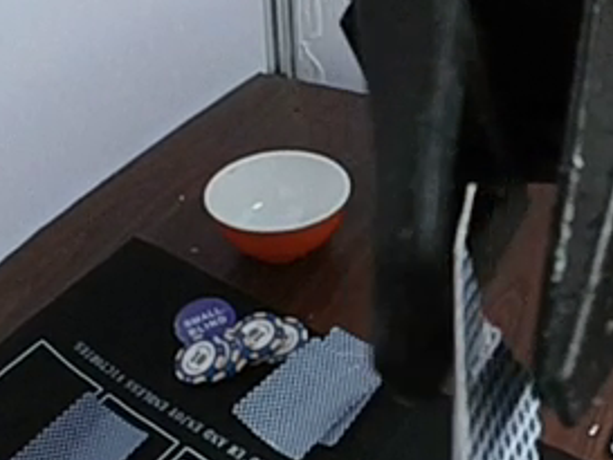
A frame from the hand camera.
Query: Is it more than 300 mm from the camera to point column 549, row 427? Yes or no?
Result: yes
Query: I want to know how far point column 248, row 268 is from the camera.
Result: about 620 mm
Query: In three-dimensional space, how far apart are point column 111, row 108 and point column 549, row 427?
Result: about 521 mm
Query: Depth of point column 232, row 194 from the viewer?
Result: about 633 mm
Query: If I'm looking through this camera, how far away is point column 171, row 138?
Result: about 818 mm
